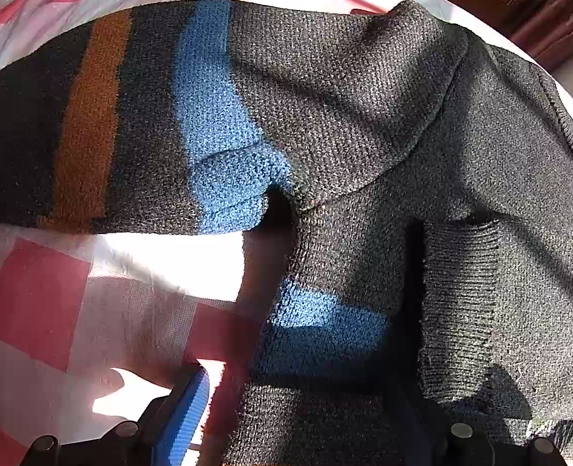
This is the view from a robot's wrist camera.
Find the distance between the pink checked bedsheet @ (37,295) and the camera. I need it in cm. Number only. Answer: 10.7
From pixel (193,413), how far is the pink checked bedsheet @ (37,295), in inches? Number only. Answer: 3.7
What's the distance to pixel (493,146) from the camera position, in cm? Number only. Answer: 13.8
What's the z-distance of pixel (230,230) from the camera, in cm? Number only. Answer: 11.8
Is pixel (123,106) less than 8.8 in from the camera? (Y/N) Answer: Y
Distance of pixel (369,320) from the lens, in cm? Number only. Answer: 11.2
